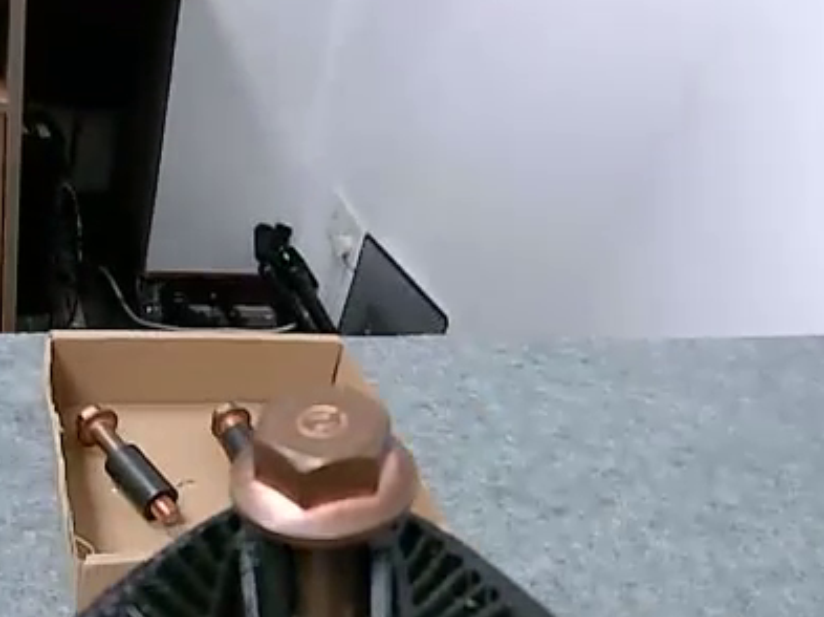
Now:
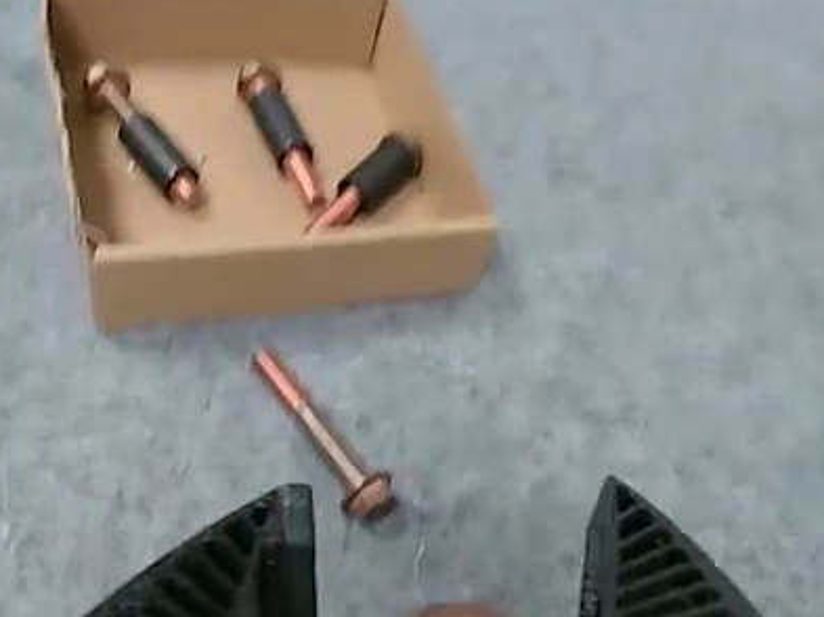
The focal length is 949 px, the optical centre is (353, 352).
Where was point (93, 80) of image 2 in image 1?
[86, 418]
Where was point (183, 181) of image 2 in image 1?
[162, 502]
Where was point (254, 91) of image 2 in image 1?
[227, 425]
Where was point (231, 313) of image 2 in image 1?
out of view
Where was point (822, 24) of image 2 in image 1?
[714, 368]
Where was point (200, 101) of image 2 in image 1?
[178, 436]
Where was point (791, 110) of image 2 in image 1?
[697, 436]
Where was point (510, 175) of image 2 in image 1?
[457, 493]
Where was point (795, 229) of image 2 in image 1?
[718, 536]
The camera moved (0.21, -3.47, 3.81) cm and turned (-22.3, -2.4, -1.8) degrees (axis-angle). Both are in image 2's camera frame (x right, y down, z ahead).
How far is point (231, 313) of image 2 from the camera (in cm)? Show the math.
Same point in image 1: out of view, so can't triangulate
Depth by eye ≈ 35.8 cm
